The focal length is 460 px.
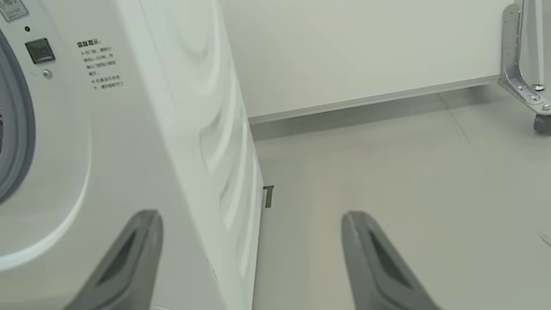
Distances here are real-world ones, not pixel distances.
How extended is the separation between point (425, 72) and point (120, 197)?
83.6 cm

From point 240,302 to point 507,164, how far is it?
2.065 feet

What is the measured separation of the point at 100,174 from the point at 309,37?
2.313 ft

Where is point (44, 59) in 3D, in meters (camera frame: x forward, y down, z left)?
(0.437, -0.091, 0.220)

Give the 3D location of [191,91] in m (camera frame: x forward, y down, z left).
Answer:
(0.580, -0.077, 0.104)

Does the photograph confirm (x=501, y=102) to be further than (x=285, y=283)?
Yes

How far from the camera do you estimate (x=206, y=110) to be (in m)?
0.63

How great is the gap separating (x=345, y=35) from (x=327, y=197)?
364 mm

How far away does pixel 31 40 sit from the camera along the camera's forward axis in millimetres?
430

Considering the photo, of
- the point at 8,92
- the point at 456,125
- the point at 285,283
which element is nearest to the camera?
the point at 8,92

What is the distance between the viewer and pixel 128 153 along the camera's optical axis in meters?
0.46

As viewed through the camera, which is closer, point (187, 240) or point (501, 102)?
point (187, 240)

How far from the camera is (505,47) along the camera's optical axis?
1.09 m

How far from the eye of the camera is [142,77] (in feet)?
1.40

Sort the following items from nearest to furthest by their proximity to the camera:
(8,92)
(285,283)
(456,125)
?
(8,92)
(285,283)
(456,125)

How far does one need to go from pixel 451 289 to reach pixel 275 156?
57.2 cm

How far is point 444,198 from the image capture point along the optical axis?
2.940 ft

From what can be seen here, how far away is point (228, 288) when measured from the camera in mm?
579

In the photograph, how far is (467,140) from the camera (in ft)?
3.48

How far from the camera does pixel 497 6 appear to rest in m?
1.05

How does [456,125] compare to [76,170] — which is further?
[456,125]

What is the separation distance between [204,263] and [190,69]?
0.795 feet

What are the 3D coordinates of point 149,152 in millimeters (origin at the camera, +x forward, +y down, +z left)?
(461, -2, 127)
